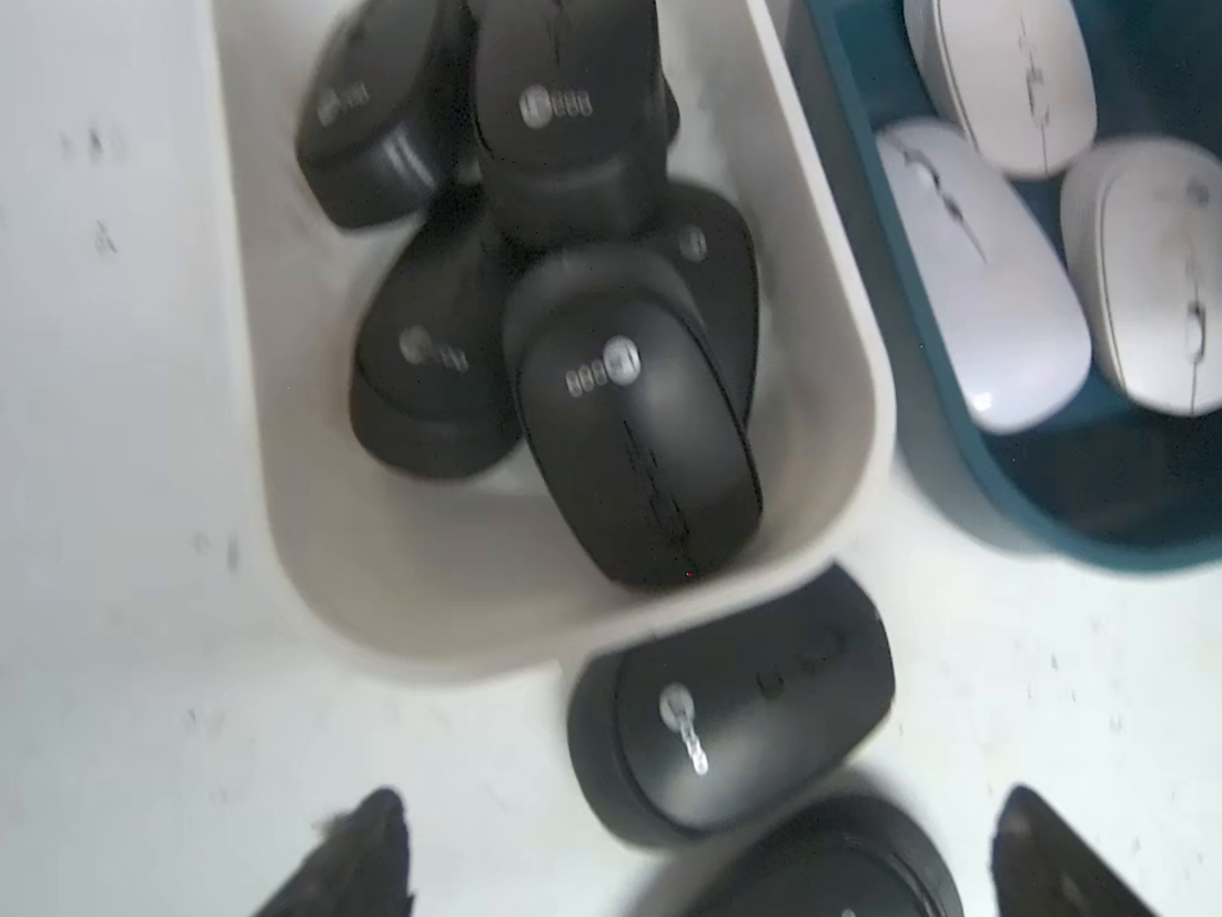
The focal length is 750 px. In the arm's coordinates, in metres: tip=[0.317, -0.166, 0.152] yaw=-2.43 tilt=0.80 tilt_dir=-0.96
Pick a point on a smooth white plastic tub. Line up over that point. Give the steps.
Smooth white plastic tub: pixel (452, 577)
Going straight down, the gripper lands at: (654, 744)
Offset right in the picture: about -0.063 m
Offset up in the picture: about 0.044 m
Picture right, in the arm's axes = (cos(yaw), sin(yaw)) = (cos(-2.43), sin(-2.43)) = (-0.757, -0.653)
Picture up, in the arm's axes = (-sin(yaw), cos(yaw)) = (0.653, -0.757)
Move = offset right * picture right + offset up * picture up = -0.063 * (-0.757, -0.653) + 0.044 * (0.653, -0.757) = (0.076, 0.008) m
Goal = tip + move = (0.317, -0.166) + (0.076, 0.008) = (0.393, -0.158) m
Length of the move = sqrt(0.076^2 + 0.008^2) = 0.076 m
Lined up to begin with (within 0.02 m)? 0.076 >= 0.02, so no
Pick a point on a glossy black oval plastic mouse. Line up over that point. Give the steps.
Glossy black oval plastic mouse: pixel (623, 397)
Going straight down, the gripper lands at: (654, 744)
Offset right in the picture: about -0.010 m
Offset up in the picture: about 0.083 m
Picture right, in the arm's axes = (cos(yaw), sin(yaw)) = (cos(-2.43), sin(-2.43)) = (-0.757, -0.653)
Picture up, in the arm's axes = (-sin(yaw), cos(yaw)) = (0.653, -0.757)
Move = offset right * picture right + offset up * picture up = -0.010 * (-0.757, -0.653) + 0.083 * (0.653, -0.757) = (0.062, -0.056) m
Goal = tip + move = (0.317, -0.166) + (0.062, -0.056) = (0.379, -0.222) m
Length of the move = sqrt(0.062^2 + (-0.056)^2) = 0.084 m
Lined up to begin with (within 0.02 m)? 0.084 >= 0.02, so no
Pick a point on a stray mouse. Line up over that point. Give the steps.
Stray mouse: pixel (1000, 291)
Going straight down, the gripper lands at: (654, 744)
Offset right in the picture: about 0.114 m
Offset up in the picture: about 0.129 m
Picture right, in the arm's axes = (cos(yaw), sin(yaw)) = (cos(-2.43), sin(-2.43)) = (-0.757, -0.653)
Picture up, in the arm's axes = (-sin(yaw), cos(yaw)) = (0.653, -0.757)
Move = offset right * picture right + offset up * picture up = 0.114 * (-0.757, -0.653) + 0.129 * (0.653, -0.757) = (-0.002, -0.172) m
Goal = tip + move = (0.317, -0.166) + (-0.002, -0.172) = (0.315, -0.338) m
Length of the move = sqrt((-0.002)^2 + (-0.172)^2) = 0.172 m
Lined up to begin with (within 0.02 m)? 0.172 >= 0.02, so no
